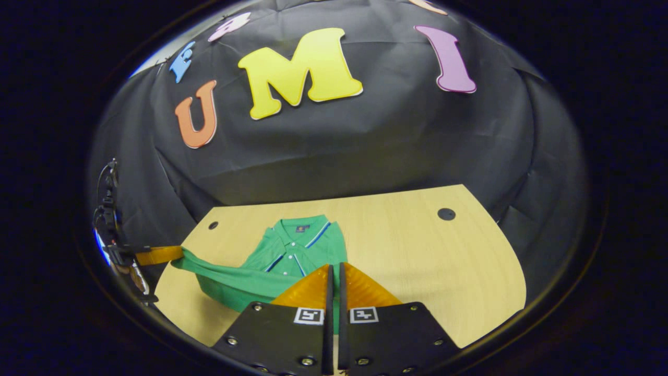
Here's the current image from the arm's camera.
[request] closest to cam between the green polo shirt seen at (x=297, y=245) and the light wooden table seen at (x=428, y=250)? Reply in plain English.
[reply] The light wooden table is closer.
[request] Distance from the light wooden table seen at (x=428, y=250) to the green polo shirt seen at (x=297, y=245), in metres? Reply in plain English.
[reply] Best guess: 0.306 metres.
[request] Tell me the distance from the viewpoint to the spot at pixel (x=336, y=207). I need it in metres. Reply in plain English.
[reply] The spot at pixel (x=336, y=207) sits about 0.513 metres away.
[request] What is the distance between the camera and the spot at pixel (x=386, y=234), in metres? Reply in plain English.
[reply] The spot at pixel (x=386, y=234) sits about 0.378 metres away.
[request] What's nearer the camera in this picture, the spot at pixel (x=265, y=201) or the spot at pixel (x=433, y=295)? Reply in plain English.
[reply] The spot at pixel (x=433, y=295).
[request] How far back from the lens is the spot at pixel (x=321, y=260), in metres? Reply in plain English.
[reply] Close to 0.340 metres.
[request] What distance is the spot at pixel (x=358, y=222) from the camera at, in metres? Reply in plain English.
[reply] Looks like 0.435 metres.
